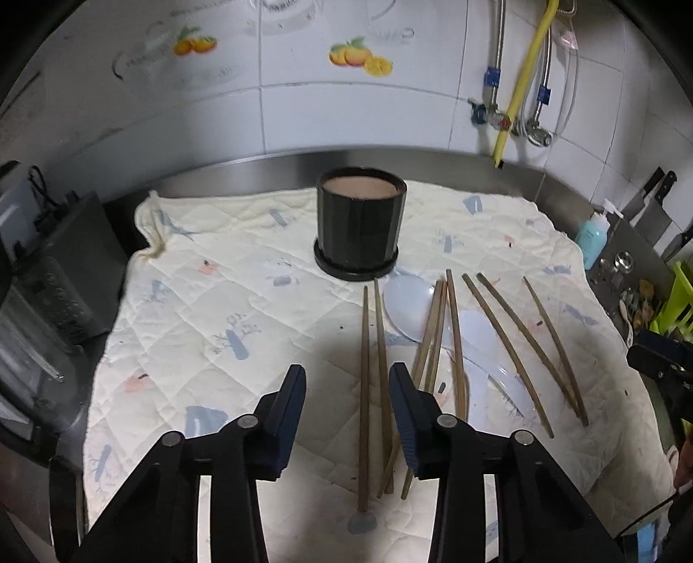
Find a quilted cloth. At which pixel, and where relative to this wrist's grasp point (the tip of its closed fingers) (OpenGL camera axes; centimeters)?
(208, 312), offset (-16.2, 2.1, -15.2)

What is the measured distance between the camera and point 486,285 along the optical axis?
13.04 inches

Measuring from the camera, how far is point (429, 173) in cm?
42.7

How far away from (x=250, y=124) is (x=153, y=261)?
25.8 cm

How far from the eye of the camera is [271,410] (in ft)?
0.277

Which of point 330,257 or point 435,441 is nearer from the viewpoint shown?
point 435,441

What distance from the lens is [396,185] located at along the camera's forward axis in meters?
0.305

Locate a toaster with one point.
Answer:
(56,277)

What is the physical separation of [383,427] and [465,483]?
0.169 m

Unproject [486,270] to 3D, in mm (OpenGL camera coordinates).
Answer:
(205, 45, -356)

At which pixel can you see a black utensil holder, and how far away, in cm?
[360, 228], 27.6 cm

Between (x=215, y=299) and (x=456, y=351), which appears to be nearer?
(x=456, y=351)

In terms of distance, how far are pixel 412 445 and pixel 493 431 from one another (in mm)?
188

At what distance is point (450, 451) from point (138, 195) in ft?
1.567

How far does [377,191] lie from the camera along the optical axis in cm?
32.1

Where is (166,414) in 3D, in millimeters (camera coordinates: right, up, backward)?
(-173, -109, -196)

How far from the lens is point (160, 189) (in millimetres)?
313

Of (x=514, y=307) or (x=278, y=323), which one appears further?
(x=514, y=307)

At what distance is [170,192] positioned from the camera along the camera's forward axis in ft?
1.058

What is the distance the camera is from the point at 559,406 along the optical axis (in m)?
0.209
